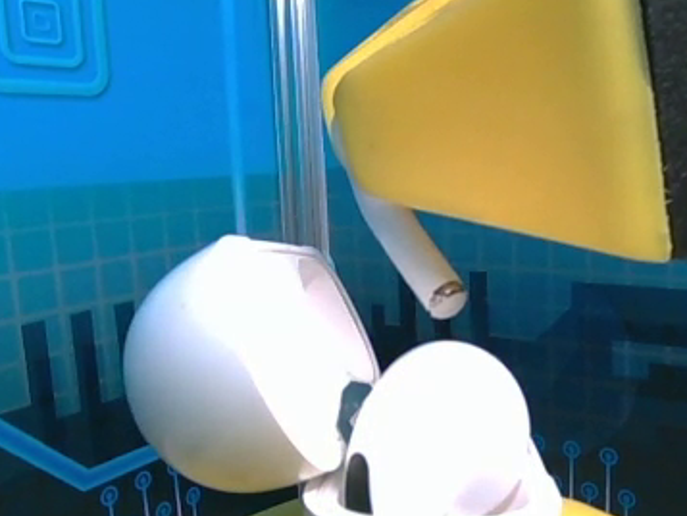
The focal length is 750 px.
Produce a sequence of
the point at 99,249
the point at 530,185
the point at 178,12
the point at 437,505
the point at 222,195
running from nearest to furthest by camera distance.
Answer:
the point at 437,505
the point at 530,185
the point at 99,249
the point at 178,12
the point at 222,195

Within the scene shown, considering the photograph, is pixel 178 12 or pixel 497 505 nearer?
pixel 497 505

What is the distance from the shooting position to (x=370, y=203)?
0.317ft

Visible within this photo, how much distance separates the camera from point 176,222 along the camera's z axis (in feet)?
2.427

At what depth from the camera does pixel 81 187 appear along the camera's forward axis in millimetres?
661

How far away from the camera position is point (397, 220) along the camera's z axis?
0.320 feet

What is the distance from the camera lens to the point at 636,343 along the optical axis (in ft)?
2.144

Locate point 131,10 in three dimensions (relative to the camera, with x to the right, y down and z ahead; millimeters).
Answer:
(-187, -220, 691)

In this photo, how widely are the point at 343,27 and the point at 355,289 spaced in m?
0.282

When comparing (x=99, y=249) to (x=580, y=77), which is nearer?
(x=580, y=77)

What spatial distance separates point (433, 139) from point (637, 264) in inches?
24.09

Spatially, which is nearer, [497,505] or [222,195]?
[497,505]

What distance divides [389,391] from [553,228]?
0.029m

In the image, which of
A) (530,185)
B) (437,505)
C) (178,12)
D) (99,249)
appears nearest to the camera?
(437,505)

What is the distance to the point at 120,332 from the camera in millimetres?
697

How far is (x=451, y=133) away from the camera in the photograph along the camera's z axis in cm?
8.2

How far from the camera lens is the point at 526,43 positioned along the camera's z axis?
2.90 inches

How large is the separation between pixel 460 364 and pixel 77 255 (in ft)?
2.102

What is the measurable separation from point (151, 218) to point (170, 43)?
0.166 meters

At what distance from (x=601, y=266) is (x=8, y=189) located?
0.501m

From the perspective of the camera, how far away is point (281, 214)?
2.779 ft

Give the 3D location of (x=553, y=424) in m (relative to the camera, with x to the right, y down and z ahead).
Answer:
(0.206, 0.163, 0.715)

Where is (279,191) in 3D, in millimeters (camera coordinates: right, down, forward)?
(-69, -73, 845)
